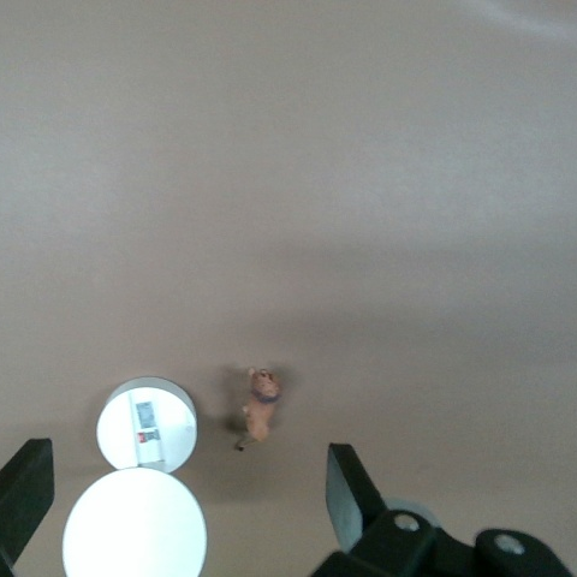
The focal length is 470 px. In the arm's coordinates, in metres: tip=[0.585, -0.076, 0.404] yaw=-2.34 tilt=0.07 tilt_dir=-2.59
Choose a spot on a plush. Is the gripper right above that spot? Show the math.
Plush: at (266, 387)
Going straight down, the gripper lands at: (189, 309)
Offset right in the image ~ 0.084 m
Offset up in the image ~ -0.084 m
Image right, in the arm's axes = (cos(yaw), sin(yaw)) = (cos(-2.34), sin(-2.34)) = (-0.696, -0.718)
Image up, in the arm's axes = (-sin(yaw), cos(yaw)) = (0.718, -0.696)
Move = offset right * image right + offset up * image up = 0.084 * (-0.696, -0.718) + (-0.084) * (0.718, -0.696) = (-0.119, -0.002) m
Target = tip + move = (0.585, -0.076) + (-0.119, -0.002) = (0.466, -0.078) m
Distance to move = sqrt((-0.119)**2 + (-0.002)**2) = 0.119 m
Lined up (within 0.02 m)? 0.119 >= 0.02, so no
